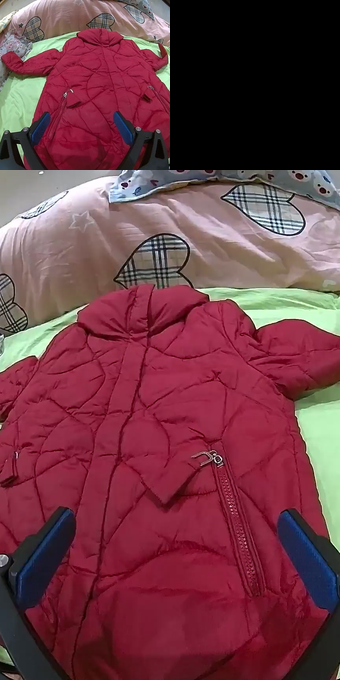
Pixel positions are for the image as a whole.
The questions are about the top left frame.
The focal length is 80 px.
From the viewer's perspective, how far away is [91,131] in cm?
18.1

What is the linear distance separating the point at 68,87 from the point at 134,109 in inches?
8.63

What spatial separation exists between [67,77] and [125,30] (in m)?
0.557

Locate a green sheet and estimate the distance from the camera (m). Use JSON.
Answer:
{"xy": [12, 99], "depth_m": 0.270}

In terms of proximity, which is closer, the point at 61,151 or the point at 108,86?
the point at 61,151

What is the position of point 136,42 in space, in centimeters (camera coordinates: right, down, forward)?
(38.6, -32.0, 45.9)

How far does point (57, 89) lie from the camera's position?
0.839 feet

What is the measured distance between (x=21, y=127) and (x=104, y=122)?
29.7 cm

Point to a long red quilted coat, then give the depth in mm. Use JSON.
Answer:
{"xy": [100, 78], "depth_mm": 275}

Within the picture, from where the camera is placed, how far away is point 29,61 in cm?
38.0

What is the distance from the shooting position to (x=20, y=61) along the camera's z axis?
14.34 inches

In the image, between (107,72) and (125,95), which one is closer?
(125,95)

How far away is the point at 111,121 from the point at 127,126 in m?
0.138

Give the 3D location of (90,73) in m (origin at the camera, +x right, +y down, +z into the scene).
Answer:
(0.020, -0.041, 0.288)

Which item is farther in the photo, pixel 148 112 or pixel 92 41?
pixel 92 41

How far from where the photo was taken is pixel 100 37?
0.385 meters

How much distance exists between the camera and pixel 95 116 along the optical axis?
7.98 inches

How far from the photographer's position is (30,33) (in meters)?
0.418

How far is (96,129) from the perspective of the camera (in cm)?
18.4
